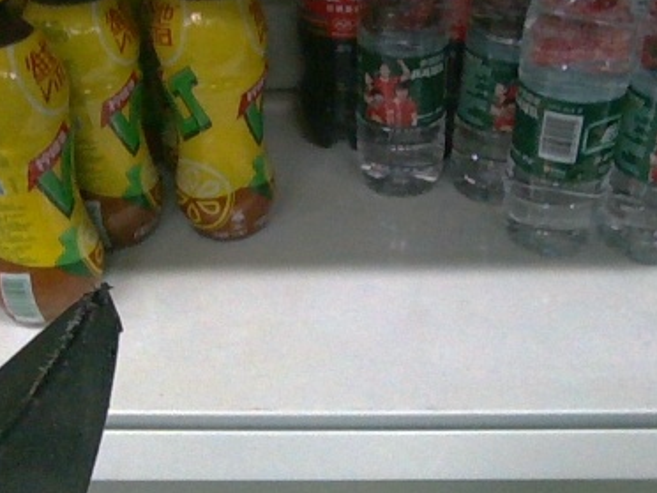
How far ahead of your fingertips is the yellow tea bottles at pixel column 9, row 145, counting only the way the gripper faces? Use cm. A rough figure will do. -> About 22 centimetres.
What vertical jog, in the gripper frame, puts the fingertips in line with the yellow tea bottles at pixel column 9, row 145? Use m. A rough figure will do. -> It's 0.10 metres down.
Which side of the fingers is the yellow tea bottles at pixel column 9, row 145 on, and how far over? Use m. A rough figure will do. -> Approximately 0.17 metres left.
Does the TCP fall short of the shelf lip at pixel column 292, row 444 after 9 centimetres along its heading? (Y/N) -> Y
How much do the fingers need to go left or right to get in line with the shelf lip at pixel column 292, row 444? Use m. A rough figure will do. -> About 0.03 metres left, I think.
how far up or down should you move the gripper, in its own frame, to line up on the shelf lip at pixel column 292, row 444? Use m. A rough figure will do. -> Move 0.23 metres down.
